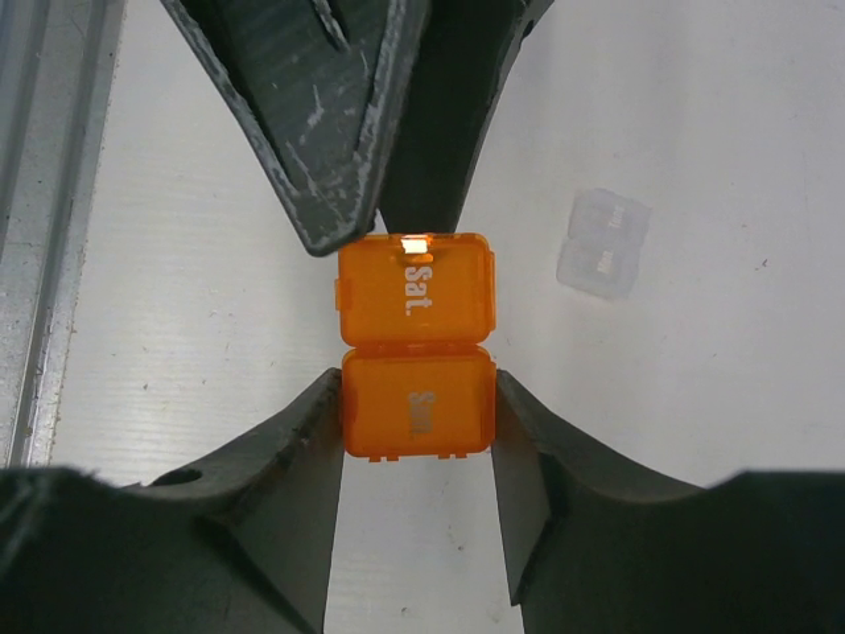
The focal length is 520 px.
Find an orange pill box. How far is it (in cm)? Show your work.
Position in the image: (409, 289)
Edge pixels: (335, 291), (494, 289)
Size in pixels = √((494 − 335)² + (291 − 289)²) = 159 px
Actual size ≈ 4.1 cm
Depth = focal length × actual size ÷ size in pixels = 520 × 4.1 ÷ 159 = 13.4 cm
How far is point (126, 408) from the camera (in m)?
0.26
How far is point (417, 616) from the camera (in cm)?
27.0
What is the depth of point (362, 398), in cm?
13.1
